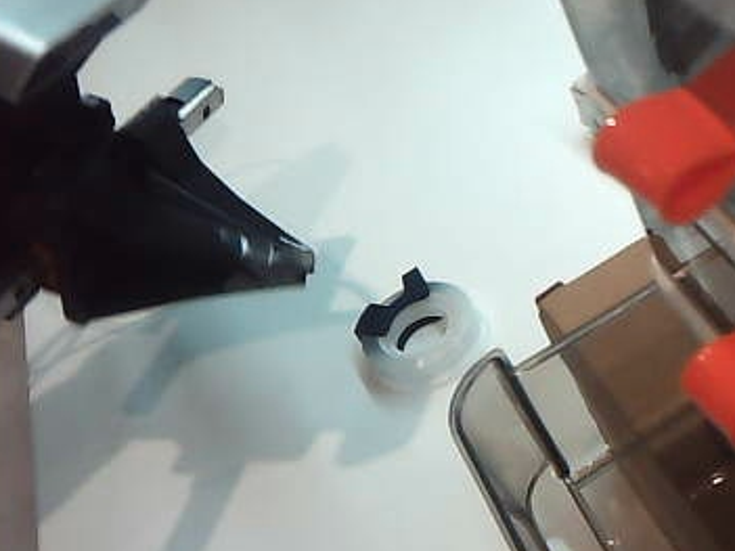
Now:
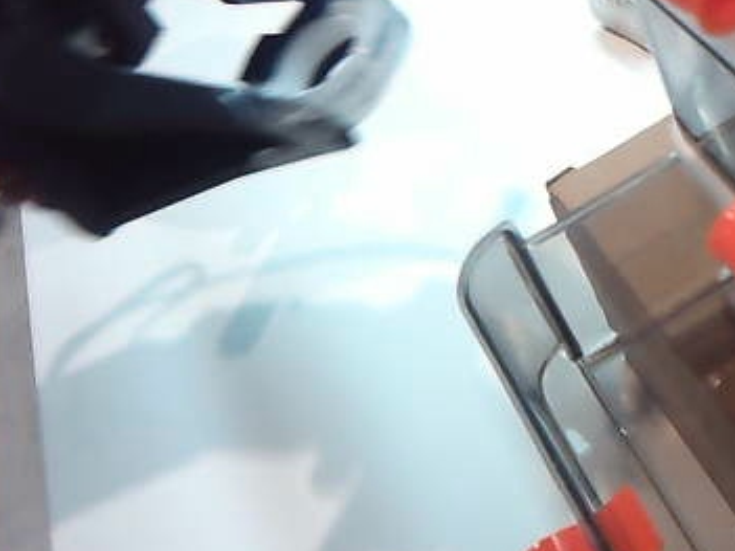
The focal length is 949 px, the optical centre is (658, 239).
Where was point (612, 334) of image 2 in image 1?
[602, 446]
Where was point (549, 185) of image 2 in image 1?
[539, 300]
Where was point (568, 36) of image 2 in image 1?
[558, 144]
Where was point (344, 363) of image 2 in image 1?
[336, 466]
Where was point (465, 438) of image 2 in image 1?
[454, 542]
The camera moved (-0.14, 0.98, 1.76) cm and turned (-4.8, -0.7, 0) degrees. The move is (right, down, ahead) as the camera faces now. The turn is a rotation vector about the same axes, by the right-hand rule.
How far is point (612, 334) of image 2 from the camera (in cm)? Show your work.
Match in image 1: (602, 446)
Lens distortion: small
Corrected for the turn = (602, 446) rotated by (4.8, 0.7, 0) degrees = (614, 364)
Parallax in y = 364 - 334 = 30 px
Pixels from centre = 364 - 239 = 125 px
Depth = (focal length · move down - pixels from centre · move ahead) / parallax = (949 · 0.98 - 125 · 1.76) / 30 = (930.02 - 220) / 30 = 710.02 / 30 = 23.7 cm
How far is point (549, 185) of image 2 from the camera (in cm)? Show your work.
Match in image 1: (539, 300)
Lens distortion: small
Corrected for the turn = (539, 300) rotated by (4.8, 0.7, 0) degrees = (551, 220)
Parallax in y = 220 - 185 = 35 px
Pixels from centre = 220 - 239 = -19 px
Depth = (focal length · move down - pixels from centre · move ahead) / parallax = (949 · 0.98 - (-19) · 1.76) / 35 = (930.02 - (-33.44)) / 35 = 963.46 / 35 = 27.5 cm
